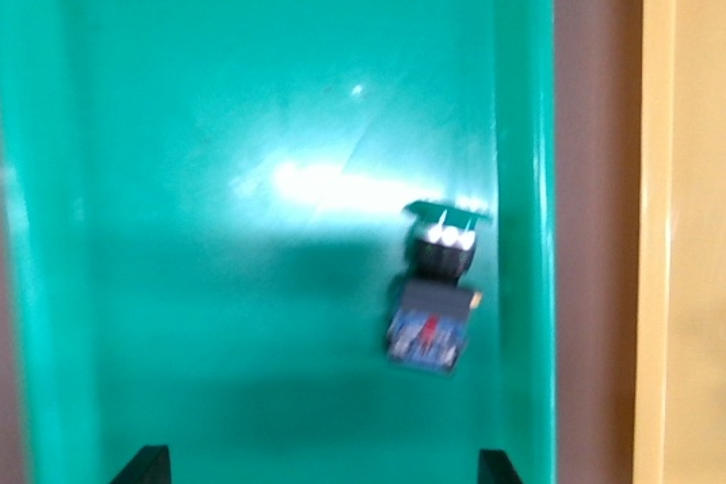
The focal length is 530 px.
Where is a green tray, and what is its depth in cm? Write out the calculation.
Location: (226, 117)
Opposite edges: (12, 270), (552, 266)
Apparent size = √((552 - 12)² + (270 - 266)²) = 540 px
Real size ≈ 25.2 cm
Distance from the camera = focal length · real size / apparent size = 530 · 25.2 / 540 = 24.7 cm
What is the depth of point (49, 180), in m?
0.25
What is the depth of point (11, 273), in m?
0.26
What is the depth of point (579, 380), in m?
0.28
